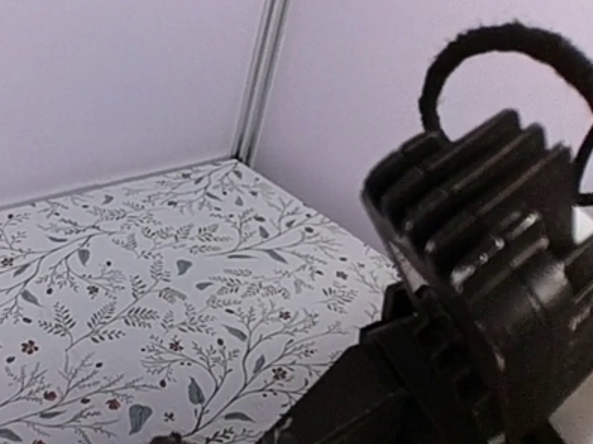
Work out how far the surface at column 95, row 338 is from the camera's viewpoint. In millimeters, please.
457 millimeters.

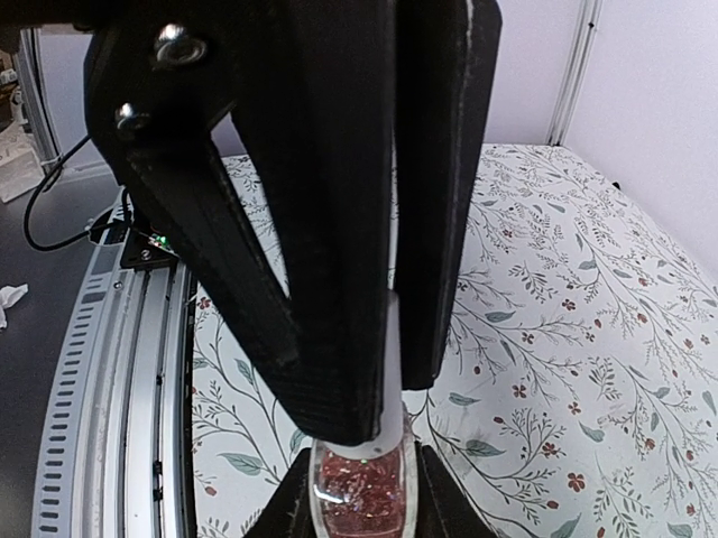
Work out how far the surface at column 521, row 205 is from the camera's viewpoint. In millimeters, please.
514 millimeters.

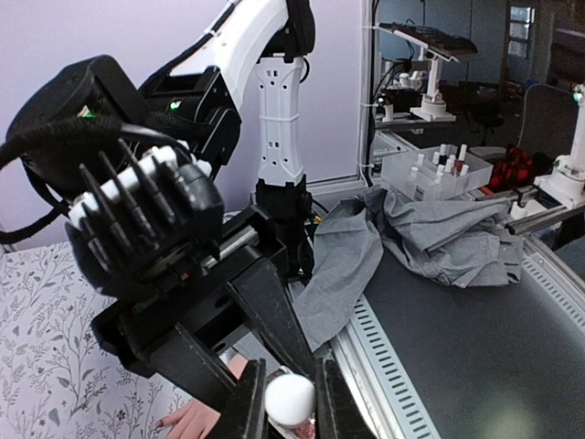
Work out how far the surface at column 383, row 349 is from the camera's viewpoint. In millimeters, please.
389 millimeters.

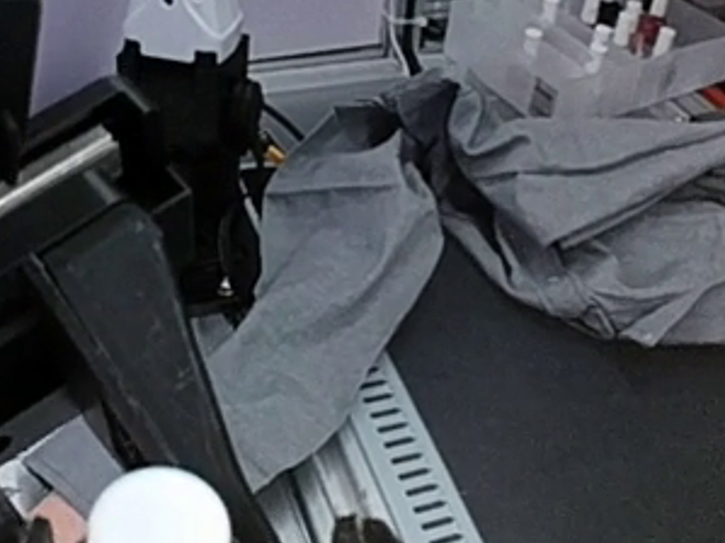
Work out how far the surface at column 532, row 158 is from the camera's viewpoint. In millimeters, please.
552 millimeters.

